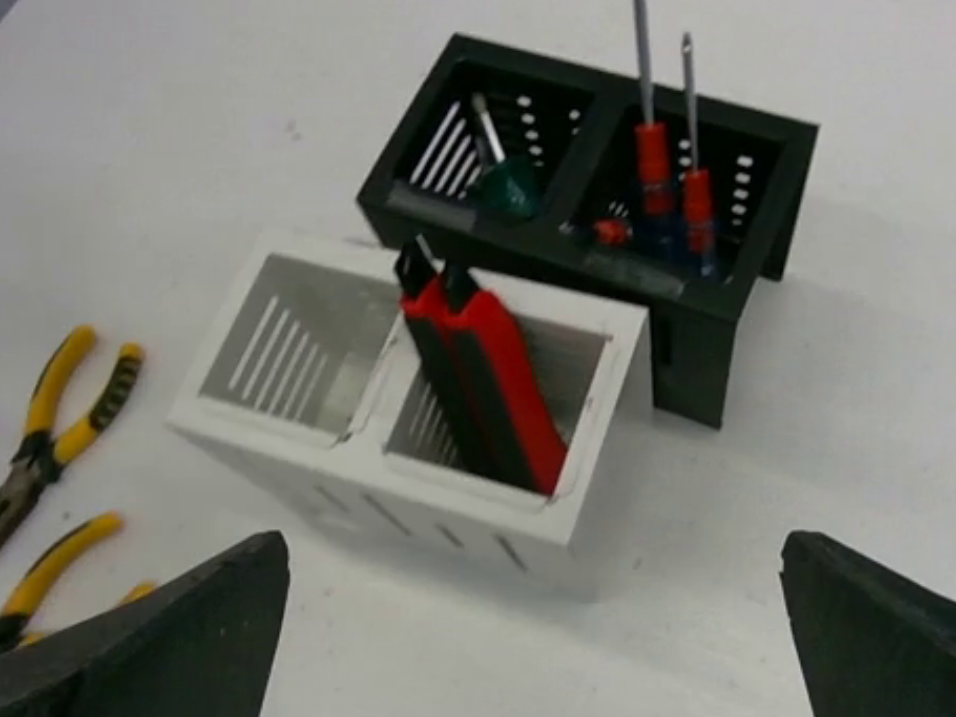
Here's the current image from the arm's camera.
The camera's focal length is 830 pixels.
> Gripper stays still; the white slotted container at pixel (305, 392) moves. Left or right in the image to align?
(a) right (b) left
a
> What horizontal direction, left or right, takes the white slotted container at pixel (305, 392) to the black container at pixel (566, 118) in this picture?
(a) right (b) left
a
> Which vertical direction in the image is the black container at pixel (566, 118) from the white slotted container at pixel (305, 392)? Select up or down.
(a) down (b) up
b
